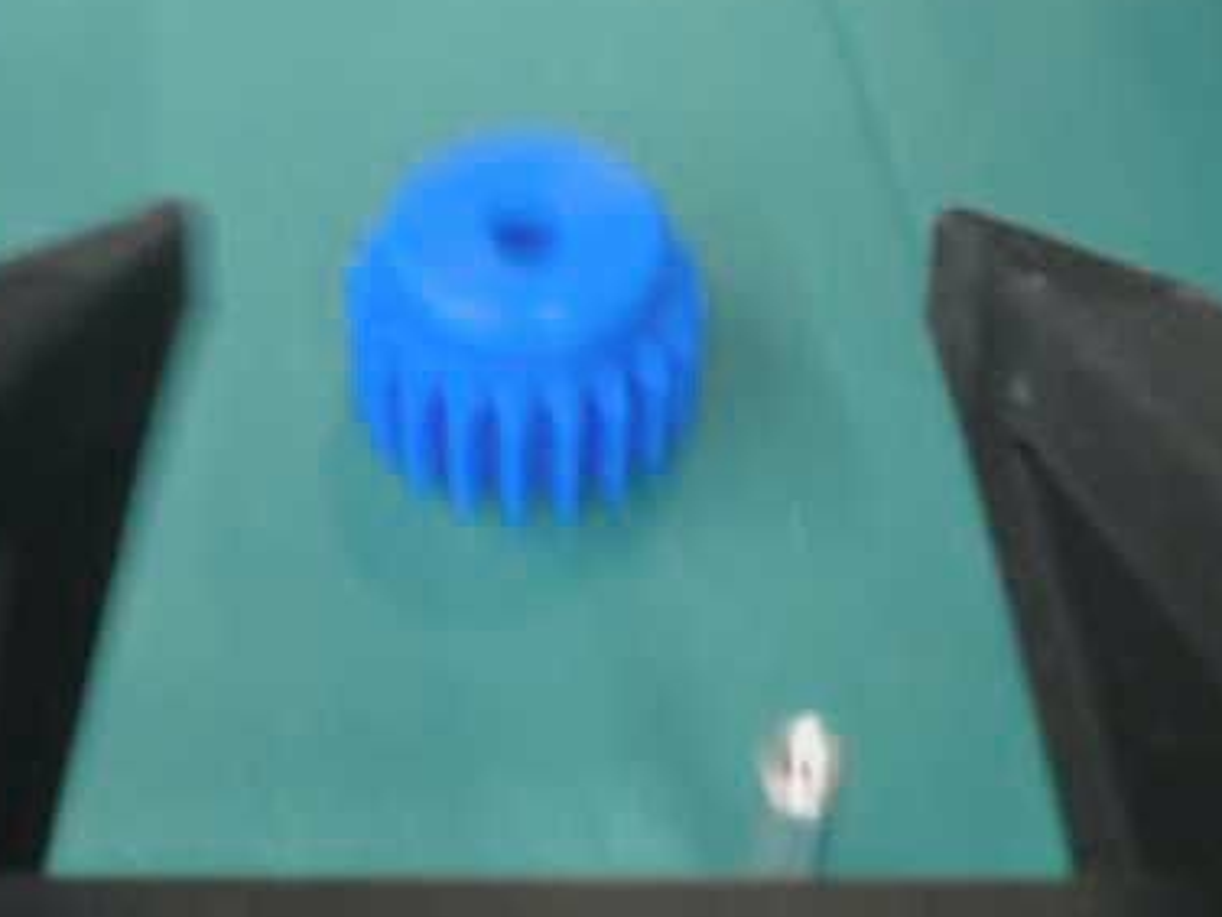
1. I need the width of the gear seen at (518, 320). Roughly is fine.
0.06 m
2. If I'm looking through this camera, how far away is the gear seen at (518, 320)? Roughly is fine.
0.36 m
